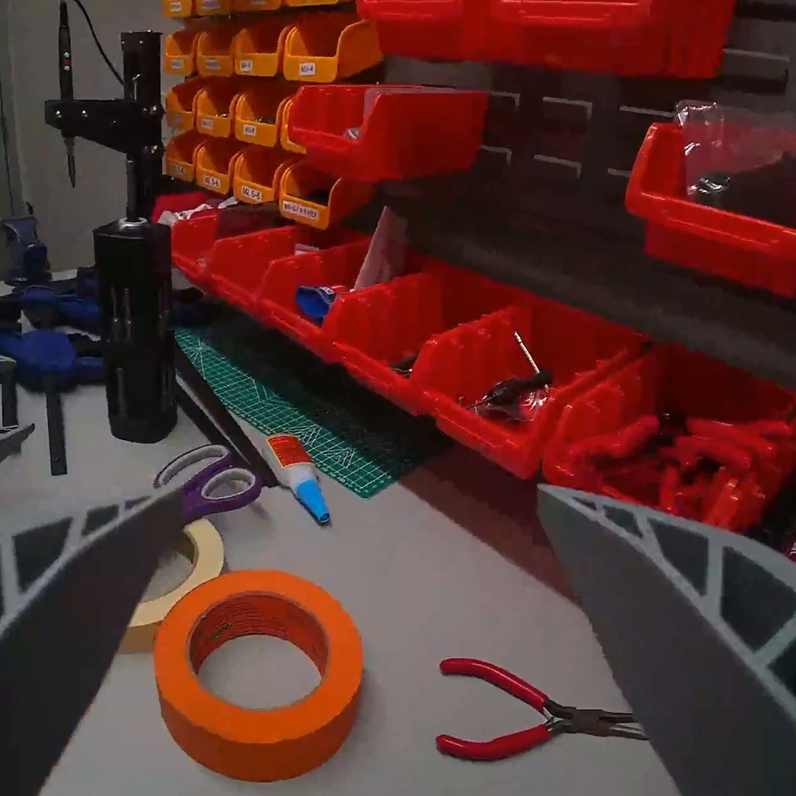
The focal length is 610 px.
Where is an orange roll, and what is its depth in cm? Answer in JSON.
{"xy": [259, 712], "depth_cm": 28.8}
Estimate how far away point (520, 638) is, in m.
0.385
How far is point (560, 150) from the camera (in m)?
0.518
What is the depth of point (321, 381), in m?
0.698
